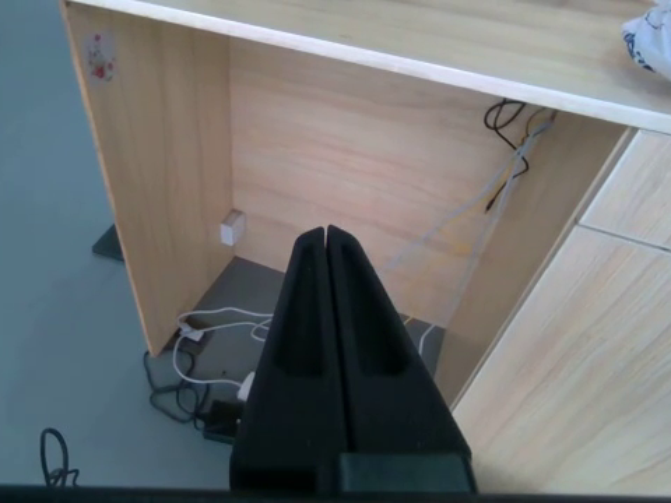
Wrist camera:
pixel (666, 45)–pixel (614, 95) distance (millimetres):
72
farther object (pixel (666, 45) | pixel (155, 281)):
pixel (155, 281)
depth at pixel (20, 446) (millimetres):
1092
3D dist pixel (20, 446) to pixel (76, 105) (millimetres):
1584
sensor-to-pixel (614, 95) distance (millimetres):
527
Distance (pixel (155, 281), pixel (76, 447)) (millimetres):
449
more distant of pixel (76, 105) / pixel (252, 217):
pixel (76, 105)
